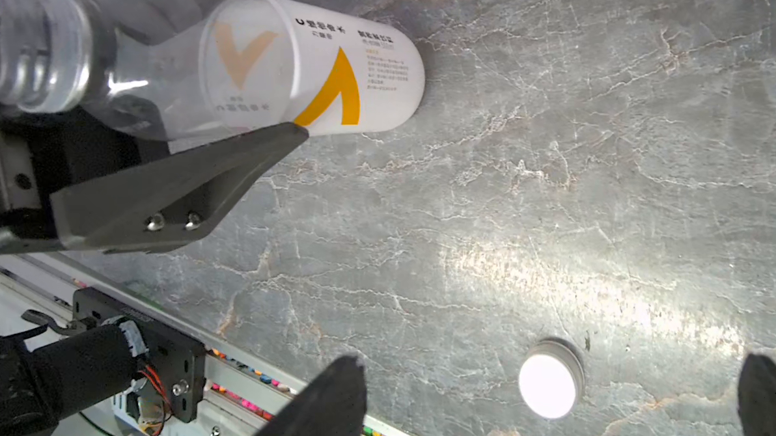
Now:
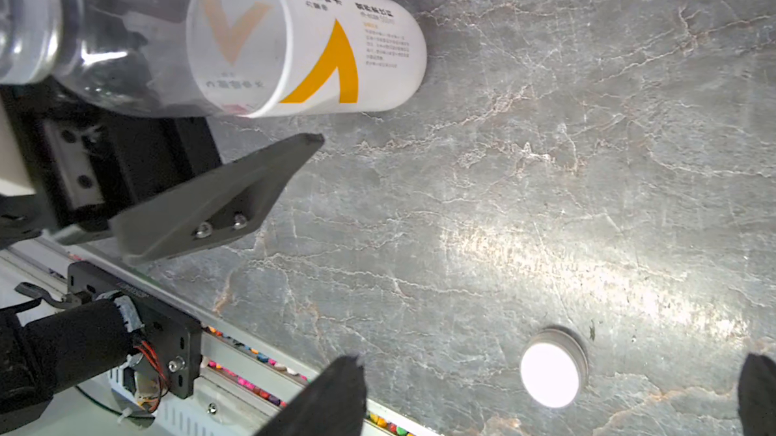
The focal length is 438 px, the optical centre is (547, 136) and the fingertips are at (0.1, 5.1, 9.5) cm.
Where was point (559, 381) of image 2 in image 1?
[556, 391]
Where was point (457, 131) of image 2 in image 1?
[454, 151]
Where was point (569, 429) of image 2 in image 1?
out of view
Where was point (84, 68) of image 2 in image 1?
[110, 96]
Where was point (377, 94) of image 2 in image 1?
[378, 115]
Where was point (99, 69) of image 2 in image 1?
[123, 98]
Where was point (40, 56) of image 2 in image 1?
[73, 87]
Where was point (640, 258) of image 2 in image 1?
[631, 268]
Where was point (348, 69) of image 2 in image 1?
[351, 94]
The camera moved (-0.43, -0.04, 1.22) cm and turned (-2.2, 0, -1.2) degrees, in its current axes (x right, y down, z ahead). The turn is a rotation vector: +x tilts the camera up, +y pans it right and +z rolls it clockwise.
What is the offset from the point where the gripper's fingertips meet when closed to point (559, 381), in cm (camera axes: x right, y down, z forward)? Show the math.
Match in image 1: (556, 391)
Lens distortion: small
Corrected for the turn = (556, 391) rotated by (2.2, 0, 1.2) degrees = (551, 369)
Shift in y = 369 - 381 = -12 px
Pixels from centre = 369 - 136 = 233 px
Depth = (focal length × move down - pixels from centre × move ahead) / shift = (438 × (-0.04) - 233 × 1.22) / (-12) = (-17.52 - 284.26) / (-12) = -301.78 / (-12) = 25.1 cm
Right of the camera ≈ 0.7 cm
Down from the camera ≈ 13.0 cm
From the fingertips = (right, down, depth) - fingertips = (0.7, 13.0, 25.1) - (0.1, 5.1, 9.5) = (0.6, 7.9, 15.6) cm
Would the fingertips close on that exact spot? no
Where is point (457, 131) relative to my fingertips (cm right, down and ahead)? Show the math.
Match in image 1: (454, 151)
Lens distortion: small
Corrected for the turn = (454, 151) rotated by (2.2, 0, 1.2) degrees = (454, 132)
Shift in x = 454 - 457 = -3 px, too small to triangulate
Depth ≈ 28.2 cm
Right of the camera = (x - centre x) × depth / focal length = (457 - 547) × 28.2 / 438 = -5.8 cm
Down from the camera = (y - centre y) × depth / focal length = (131 - 136) × 28.2 / 438 = -0.3 cm
From the fingertips = (right, down, depth) - fingertips = (-5.8, -0.3, 28.2) - (0.1, 5.1, 9.5) = (-5.9, -5.4, 18.7) cm
Would the fingertips close on that exact spot? no
